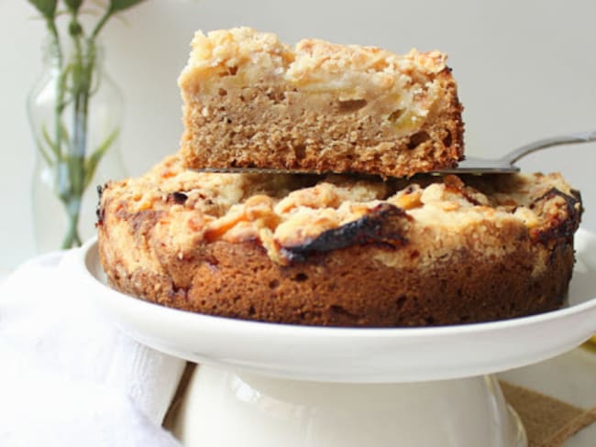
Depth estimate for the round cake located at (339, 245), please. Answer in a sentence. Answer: The round cake located at (339, 245) sits about 41 cm away.
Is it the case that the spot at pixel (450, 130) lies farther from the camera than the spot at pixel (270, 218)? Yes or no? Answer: yes
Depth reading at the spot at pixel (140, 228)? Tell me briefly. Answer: About 45 cm.
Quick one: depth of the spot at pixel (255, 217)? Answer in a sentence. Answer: The camera is 42 cm from the spot at pixel (255, 217).
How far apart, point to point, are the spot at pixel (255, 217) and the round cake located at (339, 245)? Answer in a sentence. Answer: They're about 4 cm apart.
